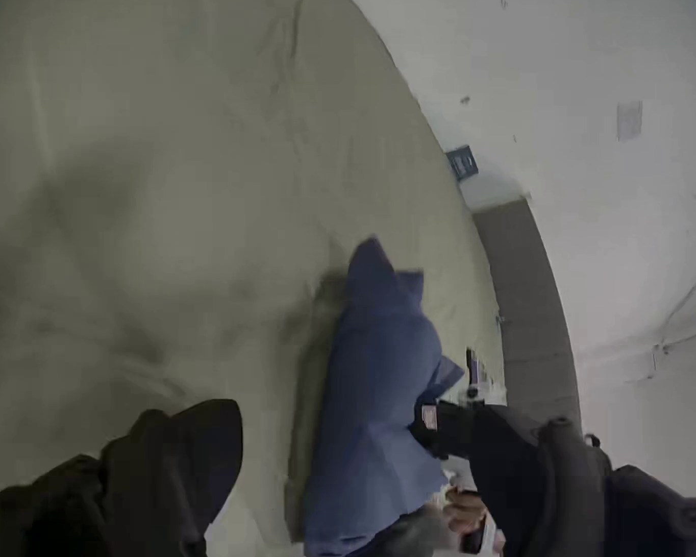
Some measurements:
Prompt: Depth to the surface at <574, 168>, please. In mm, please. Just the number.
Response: 1095

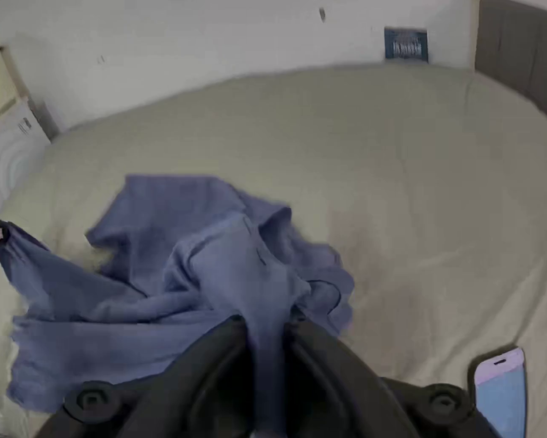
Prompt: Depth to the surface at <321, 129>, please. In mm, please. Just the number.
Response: 429

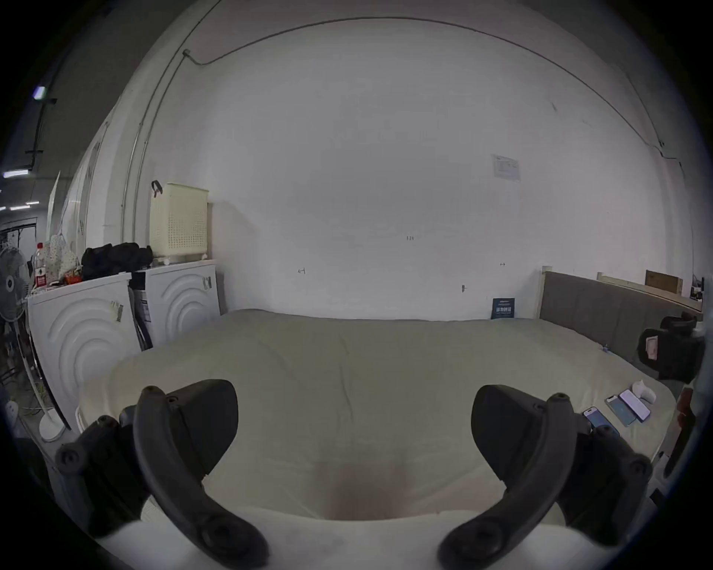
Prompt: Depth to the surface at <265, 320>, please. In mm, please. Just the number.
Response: 1094

